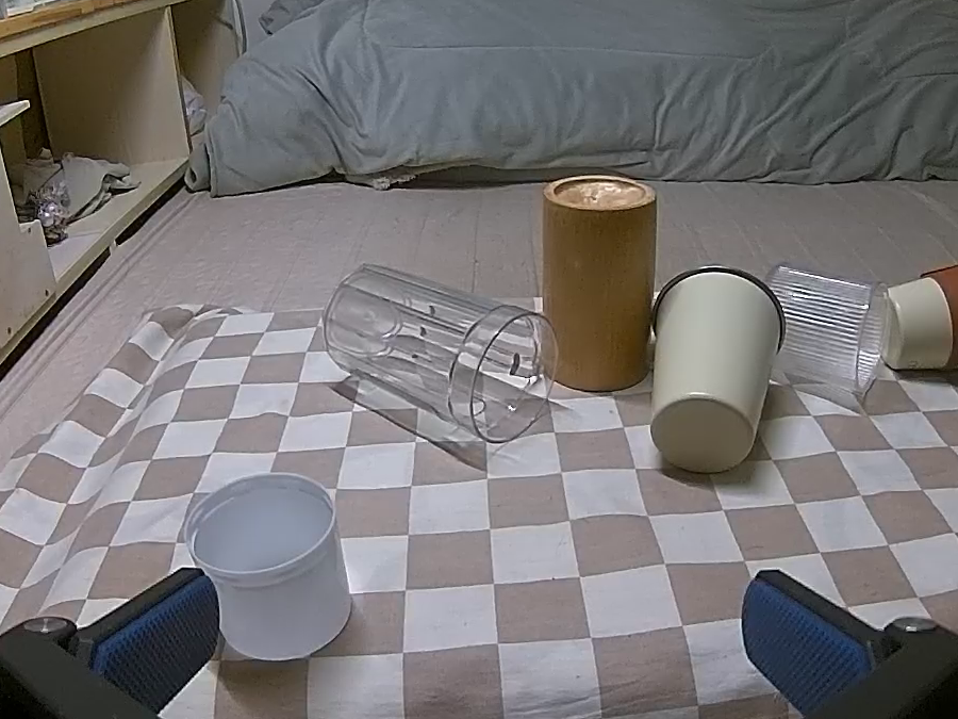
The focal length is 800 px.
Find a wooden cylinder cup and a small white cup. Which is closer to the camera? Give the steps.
Wooden cylinder cup: pixel (597, 286), depth ≈ 45.7 cm
Small white cup: pixel (270, 568), depth ≈ 29.1 cm
Compare the depths: 29.1 < 45.7
Closer to the camera: small white cup
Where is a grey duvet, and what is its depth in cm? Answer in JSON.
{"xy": [696, 72], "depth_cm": 107.9}
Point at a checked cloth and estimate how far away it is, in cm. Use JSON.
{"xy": [590, 573], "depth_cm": 35.5}
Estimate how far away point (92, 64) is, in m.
1.055
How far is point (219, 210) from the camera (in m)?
1.011
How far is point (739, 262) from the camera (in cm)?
84.4
